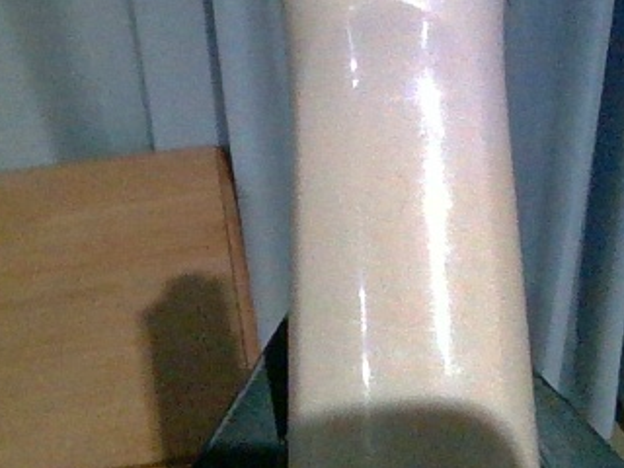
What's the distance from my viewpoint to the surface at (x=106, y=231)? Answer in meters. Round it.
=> It's roughly 0.67m from the lens.
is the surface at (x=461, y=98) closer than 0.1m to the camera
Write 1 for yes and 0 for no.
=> 1
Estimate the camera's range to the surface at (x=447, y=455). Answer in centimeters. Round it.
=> Depth: 7cm.
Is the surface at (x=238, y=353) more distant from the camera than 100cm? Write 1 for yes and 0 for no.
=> 0
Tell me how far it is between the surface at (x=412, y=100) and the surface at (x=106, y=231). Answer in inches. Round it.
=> ~24in
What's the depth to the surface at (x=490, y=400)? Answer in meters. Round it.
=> Its depth is about 0.07m.
